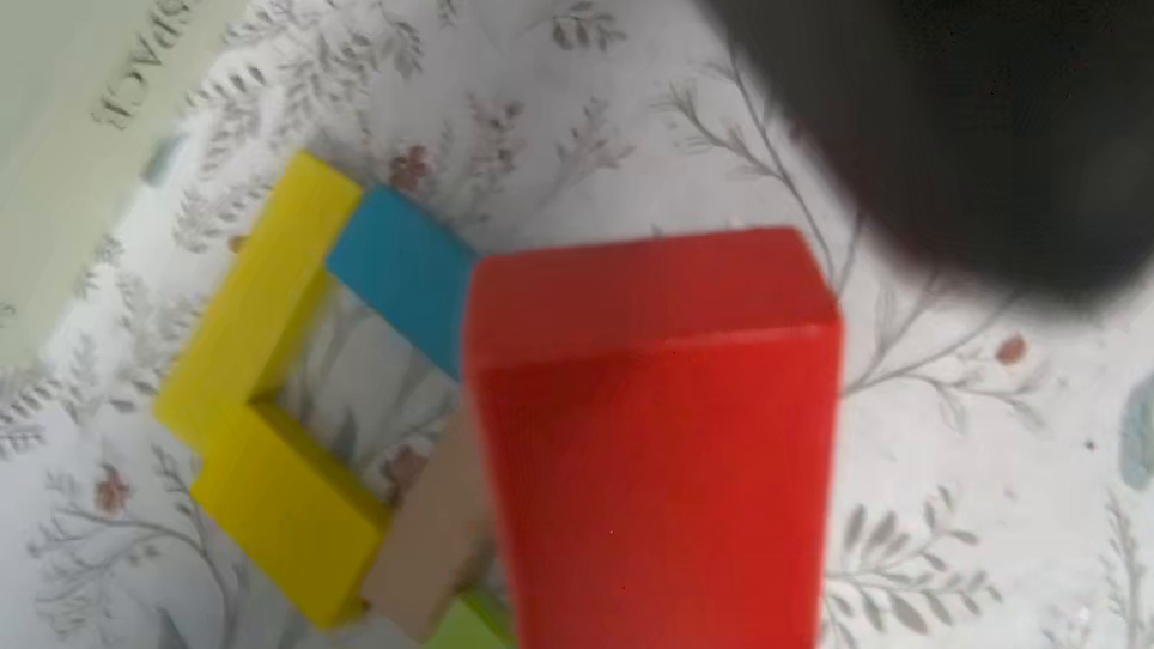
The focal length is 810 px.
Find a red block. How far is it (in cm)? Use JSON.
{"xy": [648, 358], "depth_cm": 6.6}
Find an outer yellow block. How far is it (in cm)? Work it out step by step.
Location: (289, 503)
Endpoints: (217, 437), (362, 577)
Span in the image = √((362 − 217)² + (577 − 437)²) = 202 px
True span ≈ 6.0 cm
Depth = focal length × true span ÷ span in the image = 810 × 6.0 ÷ 202 = 24.1 cm
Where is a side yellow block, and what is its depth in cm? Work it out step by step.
Location: (241, 353)
Endpoints: (222, 285), (305, 332)
Span in the image = √((305 − 222)² + (332 − 285)²) = 95 px
True span ≈ 3.0 cm
Depth = focal length × true span ÷ span in the image = 810 × 3.0 ÷ 95 = 25.6 cm
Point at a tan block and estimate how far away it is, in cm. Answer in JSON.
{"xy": [441, 533], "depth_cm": 21.6}
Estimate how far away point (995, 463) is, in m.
0.200
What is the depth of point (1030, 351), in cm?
20.3
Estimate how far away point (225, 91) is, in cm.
27.9
